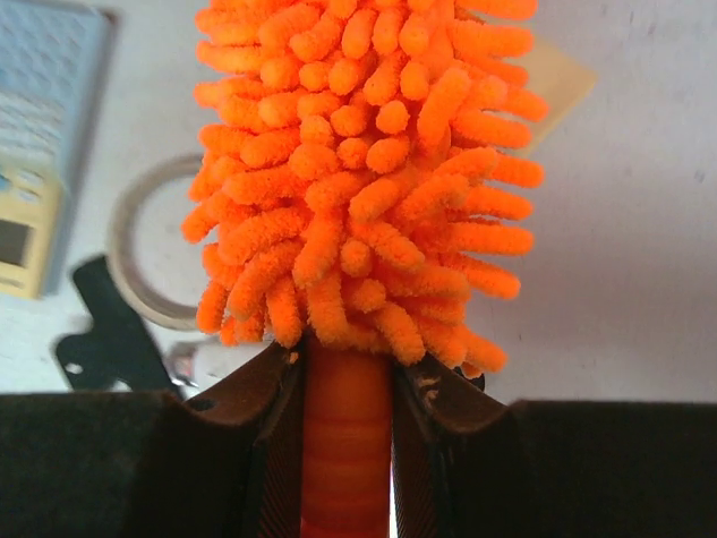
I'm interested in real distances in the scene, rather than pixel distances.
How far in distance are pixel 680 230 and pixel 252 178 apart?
222mm

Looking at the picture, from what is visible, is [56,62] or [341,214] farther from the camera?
[56,62]

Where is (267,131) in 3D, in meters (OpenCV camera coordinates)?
(-0.023, -0.034, 0.111)

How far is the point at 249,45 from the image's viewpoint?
0.12m

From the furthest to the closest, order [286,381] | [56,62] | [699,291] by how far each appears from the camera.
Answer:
[56,62], [699,291], [286,381]

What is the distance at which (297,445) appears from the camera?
0.10 m

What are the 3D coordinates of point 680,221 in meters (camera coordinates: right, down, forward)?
(0.162, -0.024, 0.225)

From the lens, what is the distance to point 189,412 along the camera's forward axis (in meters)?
0.04

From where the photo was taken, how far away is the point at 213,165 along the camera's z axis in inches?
4.50

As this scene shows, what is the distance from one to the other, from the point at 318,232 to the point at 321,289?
13 mm

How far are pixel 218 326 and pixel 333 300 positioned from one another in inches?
1.38

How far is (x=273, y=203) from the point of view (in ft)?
0.36

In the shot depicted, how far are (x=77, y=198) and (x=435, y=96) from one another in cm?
23.3

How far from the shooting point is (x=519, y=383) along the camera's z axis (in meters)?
0.23

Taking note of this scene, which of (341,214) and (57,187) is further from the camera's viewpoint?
(57,187)

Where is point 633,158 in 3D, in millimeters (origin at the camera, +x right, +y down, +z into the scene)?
(140, -57, 228)

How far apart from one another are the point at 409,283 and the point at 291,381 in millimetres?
35

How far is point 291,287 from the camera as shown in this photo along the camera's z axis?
109 millimetres

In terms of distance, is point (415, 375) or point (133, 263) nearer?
point (415, 375)

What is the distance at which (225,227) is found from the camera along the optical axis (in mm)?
112

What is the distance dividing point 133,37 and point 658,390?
1.116 feet

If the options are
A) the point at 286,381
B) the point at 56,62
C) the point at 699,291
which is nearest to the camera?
the point at 286,381

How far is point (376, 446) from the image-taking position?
0.350 feet
